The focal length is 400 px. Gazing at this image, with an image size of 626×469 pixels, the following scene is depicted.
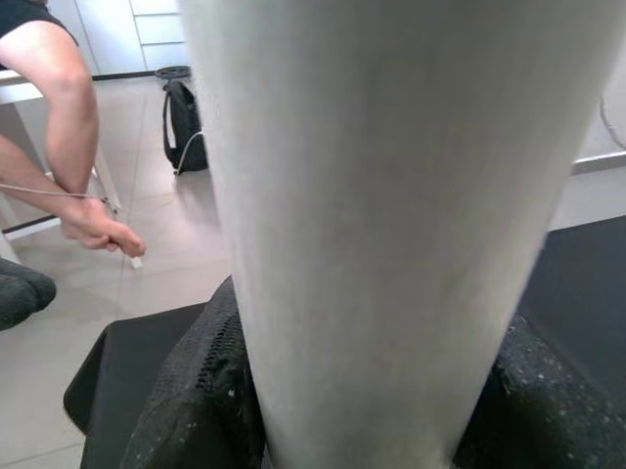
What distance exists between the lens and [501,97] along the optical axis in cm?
4.1

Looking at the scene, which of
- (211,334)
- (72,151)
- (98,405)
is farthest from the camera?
(72,151)

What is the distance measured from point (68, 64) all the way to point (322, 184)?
3.715ft

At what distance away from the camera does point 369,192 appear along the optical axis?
45 millimetres

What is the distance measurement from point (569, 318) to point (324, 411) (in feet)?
1.071

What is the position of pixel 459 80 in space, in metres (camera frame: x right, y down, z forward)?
(0.015, -0.015, 0.040)

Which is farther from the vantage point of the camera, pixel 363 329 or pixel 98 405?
pixel 98 405

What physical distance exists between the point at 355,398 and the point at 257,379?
15 mm

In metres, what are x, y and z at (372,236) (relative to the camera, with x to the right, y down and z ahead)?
(0.007, 0.001, 0.048)

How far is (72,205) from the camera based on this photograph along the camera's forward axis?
3.524ft

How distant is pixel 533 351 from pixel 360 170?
1.66 inches

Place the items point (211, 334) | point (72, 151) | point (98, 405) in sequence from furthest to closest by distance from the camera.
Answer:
point (72, 151), point (98, 405), point (211, 334)

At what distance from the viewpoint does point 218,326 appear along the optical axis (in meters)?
0.067

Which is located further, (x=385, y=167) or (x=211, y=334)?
(x=211, y=334)

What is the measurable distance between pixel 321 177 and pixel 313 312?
20mm

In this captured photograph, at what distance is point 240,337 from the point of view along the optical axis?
6.5cm

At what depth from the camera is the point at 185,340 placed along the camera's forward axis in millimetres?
67

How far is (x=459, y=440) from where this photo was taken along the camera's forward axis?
63mm

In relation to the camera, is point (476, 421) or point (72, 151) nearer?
point (476, 421)

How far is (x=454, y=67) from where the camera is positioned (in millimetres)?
39

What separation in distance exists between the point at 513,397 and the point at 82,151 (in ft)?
3.821

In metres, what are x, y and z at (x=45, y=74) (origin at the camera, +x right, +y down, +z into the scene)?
(-0.627, -0.367, 0.913)

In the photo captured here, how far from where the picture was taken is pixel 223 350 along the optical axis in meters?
0.063
